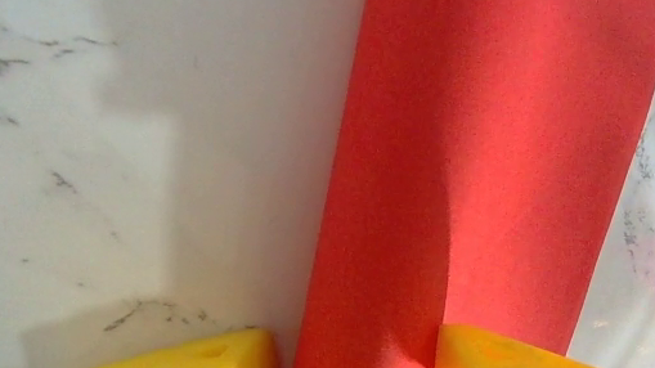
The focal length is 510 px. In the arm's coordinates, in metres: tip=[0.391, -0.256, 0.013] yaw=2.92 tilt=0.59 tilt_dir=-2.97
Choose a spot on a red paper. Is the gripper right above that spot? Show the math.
Red paper: at (520, 10)
Spot straight below the gripper: (350, 349)
Offset right in the image ~ 0.034 m
Offset up in the image ~ 0.061 m
Image right, in the arm's axes = (cos(yaw), sin(yaw)) = (cos(2.92), sin(2.92)) = (-0.976, 0.220)
Image up, in the arm's axes = (-sin(yaw), cos(yaw)) = (-0.220, -0.976)
Move = offset right * image right + offset up * image up = 0.034 * (-0.976, 0.220) + 0.061 * (-0.220, -0.976) = (-0.047, -0.052) m
New position = tip + move = (0.391, -0.256) + (-0.047, -0.052) = (0.344, -0.308) m
Distance to move = sqrt((-0.047)**2 + (-0.052)**2) = 0.070 m
Lined up (within 0.02 m)? 0.070 >= 0.02, so no
